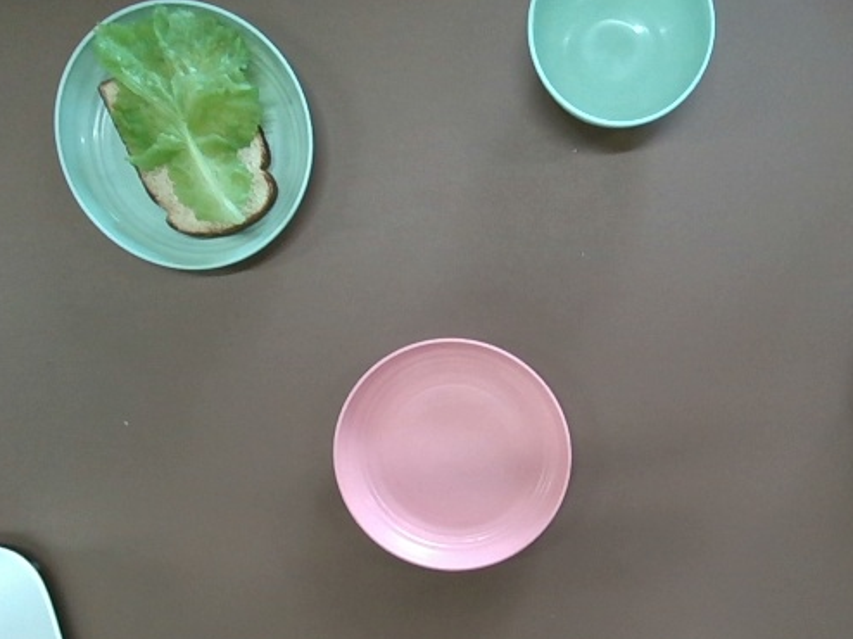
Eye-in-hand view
The pink plate: how wide? Answer in millimeters. 200 millimetres.
Estimate how far from the lens the pink plate is. Answer in millimeters. 582 millimetres.
